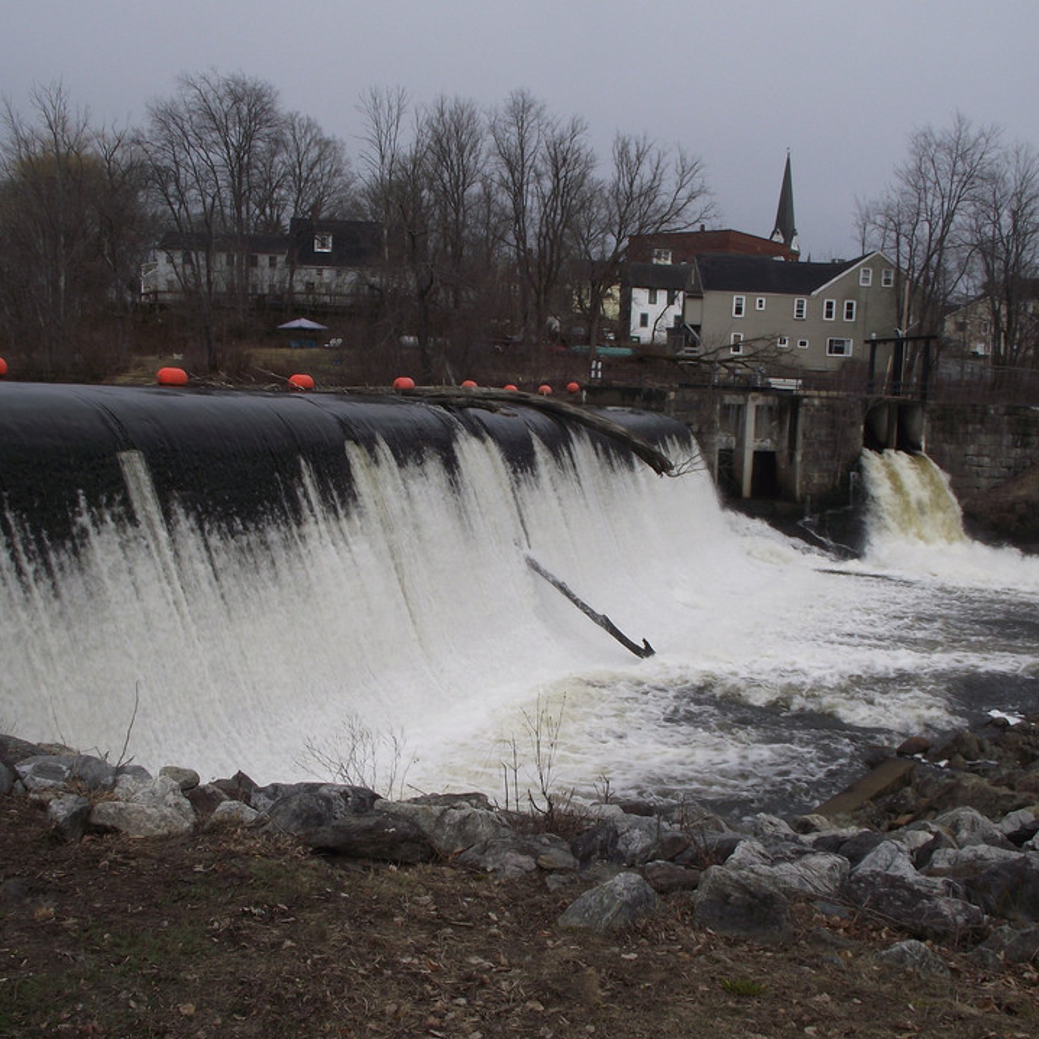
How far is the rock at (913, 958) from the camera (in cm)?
409.4
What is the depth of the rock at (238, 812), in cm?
514.1
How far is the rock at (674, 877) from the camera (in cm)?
485.5
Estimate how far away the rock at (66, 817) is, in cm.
457.4
